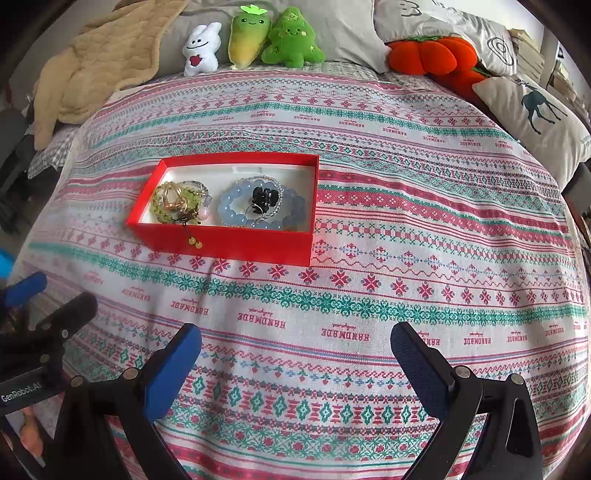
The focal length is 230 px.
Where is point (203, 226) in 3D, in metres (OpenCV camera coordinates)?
(-0.071, -0.025, 0.163)

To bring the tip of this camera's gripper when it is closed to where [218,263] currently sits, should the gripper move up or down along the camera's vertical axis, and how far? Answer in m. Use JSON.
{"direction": "up", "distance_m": 0.033}

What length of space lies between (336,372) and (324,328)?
39mm

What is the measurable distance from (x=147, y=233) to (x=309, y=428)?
0.727 ft

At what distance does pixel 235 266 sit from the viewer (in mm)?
212

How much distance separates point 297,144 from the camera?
0.28 meters

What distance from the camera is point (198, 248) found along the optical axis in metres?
0.19

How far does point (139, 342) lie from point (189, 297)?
0.07 meters

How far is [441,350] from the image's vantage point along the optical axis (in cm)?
16.7

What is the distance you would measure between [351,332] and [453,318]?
0.11 metres

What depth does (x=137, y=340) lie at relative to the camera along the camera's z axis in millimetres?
175

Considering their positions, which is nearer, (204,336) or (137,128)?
(204,336)

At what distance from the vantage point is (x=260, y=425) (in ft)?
0.46

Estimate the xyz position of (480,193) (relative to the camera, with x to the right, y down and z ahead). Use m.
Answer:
(0.274, -0.099, 0.247)

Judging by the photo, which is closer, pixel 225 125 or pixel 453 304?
pixel 453 304

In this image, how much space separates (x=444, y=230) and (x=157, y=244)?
0.32 meters

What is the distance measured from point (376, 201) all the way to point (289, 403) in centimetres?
21.6

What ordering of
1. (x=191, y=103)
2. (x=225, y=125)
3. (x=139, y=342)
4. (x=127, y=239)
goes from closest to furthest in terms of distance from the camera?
(x=139, y=342)
(x=127, y=239)
(x=225, y=125)
(x=191, y=103)

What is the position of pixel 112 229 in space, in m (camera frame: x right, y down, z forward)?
(-0.239, -0.040, 0.223)

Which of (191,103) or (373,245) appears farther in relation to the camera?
(191,103)

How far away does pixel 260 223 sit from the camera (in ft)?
0.61

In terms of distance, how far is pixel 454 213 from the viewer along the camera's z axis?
23.6 centimetres

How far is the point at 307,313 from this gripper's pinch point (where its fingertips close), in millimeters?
62

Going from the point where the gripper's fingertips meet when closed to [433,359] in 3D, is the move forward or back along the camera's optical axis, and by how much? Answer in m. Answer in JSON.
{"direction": "back", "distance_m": 0.066}

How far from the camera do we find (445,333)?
17.4 cm

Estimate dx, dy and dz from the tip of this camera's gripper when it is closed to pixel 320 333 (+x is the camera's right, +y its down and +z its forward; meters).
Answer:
(0.019, 0.025, 0.053)

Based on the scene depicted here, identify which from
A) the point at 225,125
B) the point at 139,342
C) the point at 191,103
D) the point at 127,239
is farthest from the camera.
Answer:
the point at 191,103
